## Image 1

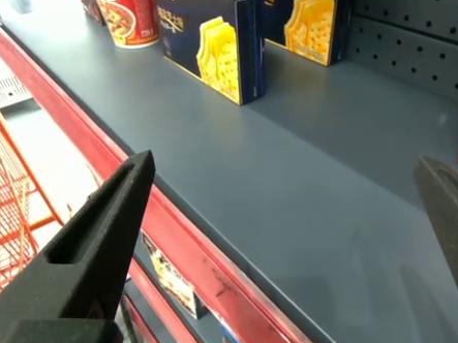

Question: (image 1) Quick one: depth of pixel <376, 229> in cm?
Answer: 24.6 centimetres

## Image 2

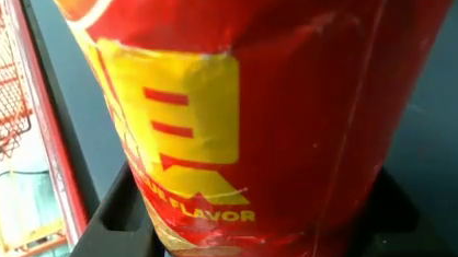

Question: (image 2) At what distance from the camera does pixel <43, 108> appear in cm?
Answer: 24.7 centimetres

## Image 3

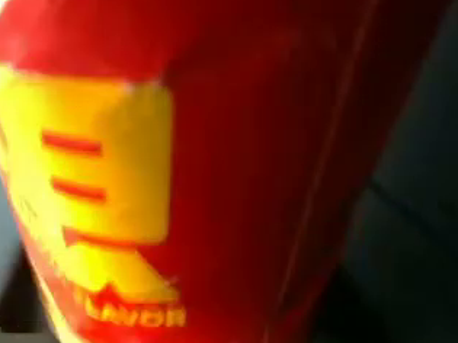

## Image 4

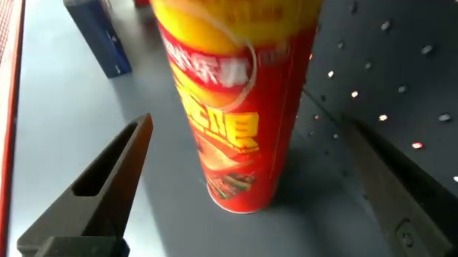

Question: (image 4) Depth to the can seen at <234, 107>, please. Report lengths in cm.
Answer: 10.2 centimetres

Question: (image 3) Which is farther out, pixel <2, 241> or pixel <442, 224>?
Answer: pixel <2, 241>

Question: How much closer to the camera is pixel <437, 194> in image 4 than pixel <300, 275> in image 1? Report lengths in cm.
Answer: 15.2 centimetres

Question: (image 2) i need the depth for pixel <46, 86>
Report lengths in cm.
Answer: 26.3 centimetres

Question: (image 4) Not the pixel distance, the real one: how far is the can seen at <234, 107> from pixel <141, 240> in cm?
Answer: 18.1 centimetres

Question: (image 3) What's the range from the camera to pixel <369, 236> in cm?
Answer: 13.4 centimetres

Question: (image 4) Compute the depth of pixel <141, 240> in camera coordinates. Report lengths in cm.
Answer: 22.3 centimetres

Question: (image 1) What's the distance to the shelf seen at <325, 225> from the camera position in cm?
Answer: 25.3 centimetres

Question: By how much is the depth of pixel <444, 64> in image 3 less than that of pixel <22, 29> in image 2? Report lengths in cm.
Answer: 21.3 centimetres

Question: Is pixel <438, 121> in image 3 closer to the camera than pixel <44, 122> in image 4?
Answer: yes

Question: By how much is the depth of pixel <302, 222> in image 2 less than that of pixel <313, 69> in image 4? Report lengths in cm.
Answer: 12.7 centimetres

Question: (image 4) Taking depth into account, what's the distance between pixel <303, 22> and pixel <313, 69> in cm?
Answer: 12.6 centimetres

